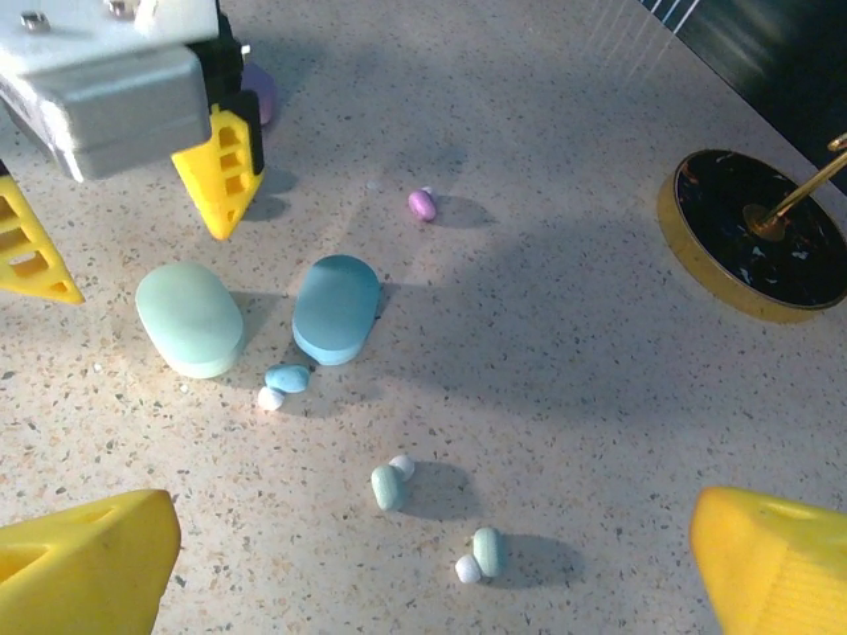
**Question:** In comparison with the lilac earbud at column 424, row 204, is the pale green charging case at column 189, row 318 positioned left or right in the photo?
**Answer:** Left.

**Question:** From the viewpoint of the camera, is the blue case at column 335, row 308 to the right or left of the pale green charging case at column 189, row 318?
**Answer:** Right.

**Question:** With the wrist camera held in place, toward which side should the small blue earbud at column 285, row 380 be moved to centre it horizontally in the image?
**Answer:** Right.

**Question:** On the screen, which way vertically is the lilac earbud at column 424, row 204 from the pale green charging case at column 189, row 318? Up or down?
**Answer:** Up.

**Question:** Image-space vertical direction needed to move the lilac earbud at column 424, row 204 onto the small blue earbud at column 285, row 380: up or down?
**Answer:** Down.

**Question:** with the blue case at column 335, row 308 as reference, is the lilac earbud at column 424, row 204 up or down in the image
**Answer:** Up.

